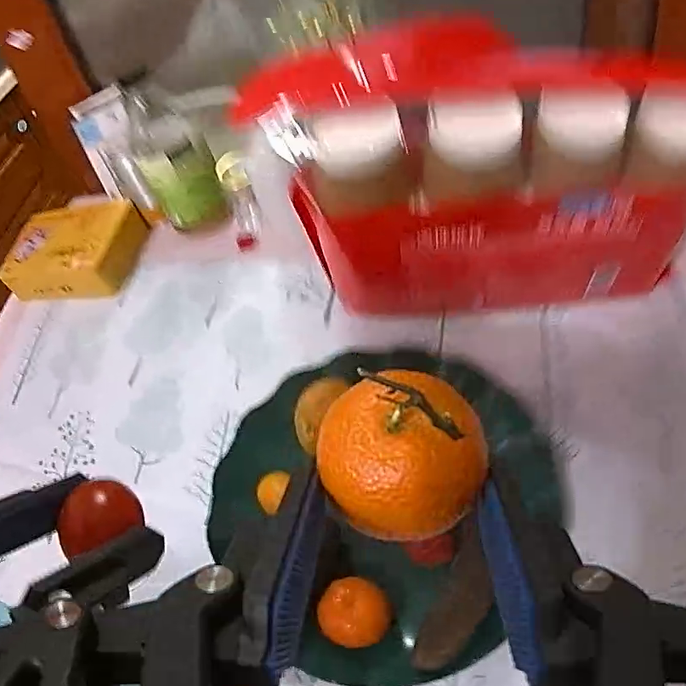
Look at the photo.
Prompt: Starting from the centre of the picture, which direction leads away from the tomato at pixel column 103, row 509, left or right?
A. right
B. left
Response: A.

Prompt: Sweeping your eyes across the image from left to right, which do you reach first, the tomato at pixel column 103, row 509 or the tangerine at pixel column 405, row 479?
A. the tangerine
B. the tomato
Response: B.

